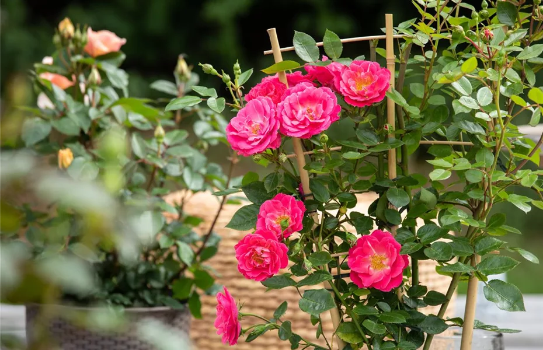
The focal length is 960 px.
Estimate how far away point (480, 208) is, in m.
1.033
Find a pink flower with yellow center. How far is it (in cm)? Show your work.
Position in the image: (377, 262)
Edge pixels: (366, 235), (388, 291)
Span in the image = sqrt((388 - 366)^2 + (291 - 235)^2) = 60 px
True span ≈ 6.1 cm
Depth = focal length * true span / span in the image = 960 * 6.1 / 60 = 97.6 cm
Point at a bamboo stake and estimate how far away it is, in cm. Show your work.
Position in the image: (342, 40)
Edge pixels: (264, 52), (406, 35)
Span in the image = sqrt((406 - 264)^2 + (52 - 35)^2) = 143 px
True span ≈ 15.4 cm
Depth = focal length * true span / span in the image = 960 * 15.4 / 143 = 103.4 cm
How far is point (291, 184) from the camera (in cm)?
104.6
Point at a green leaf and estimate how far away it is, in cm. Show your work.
Position in the image: (504, 294)
Edge pixels: (485, 287), (525, 308)
Span in the image = sqrt((525 - 485)^2 + (308 - 287)^2) = 45 px
True span ≈ 4.4 cm
Depth = focal length * true span / span in the image = 960 * 4.4 / 45 = 93.9 cm
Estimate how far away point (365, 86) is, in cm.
95.8
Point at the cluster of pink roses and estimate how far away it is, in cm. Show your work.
Position in the image: (303, 104)
Edge pixels: (226, 135), (387, 70)
Span in the image = sqrt((387 - 226)^2 + (135 - 70)^2) = 174 px
True span ≈ 17.5 cm
Depth = focal length * true span / span in the image = 960 * 17.5 / 174 = 96.6 cm
